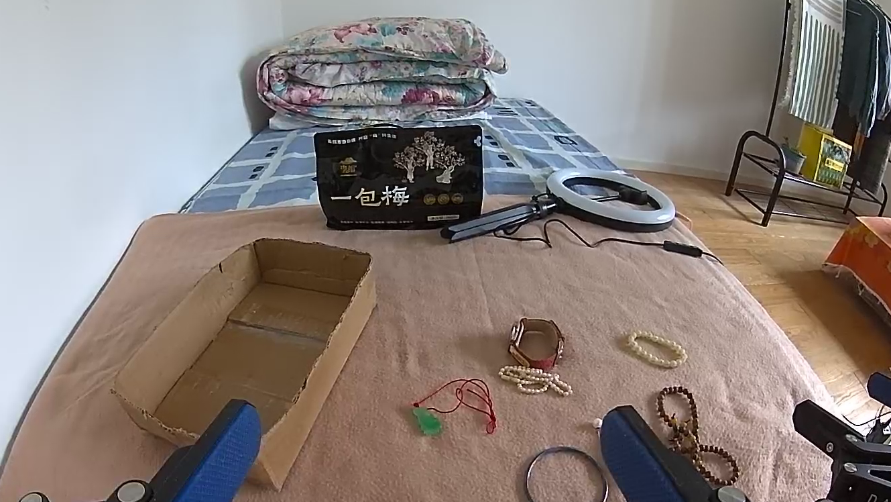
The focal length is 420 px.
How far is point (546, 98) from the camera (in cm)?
161.1
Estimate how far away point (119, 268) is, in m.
0.514
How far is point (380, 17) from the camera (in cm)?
137.0
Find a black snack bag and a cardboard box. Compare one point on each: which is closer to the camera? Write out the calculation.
Black snack bag: at (378, 175), depth ≈ 56.5 cm
Cardboard box: at (266, 329), depth ≈ 42.2 cm
Comparison: 42.2 < 56.5
Closer: cardboard box
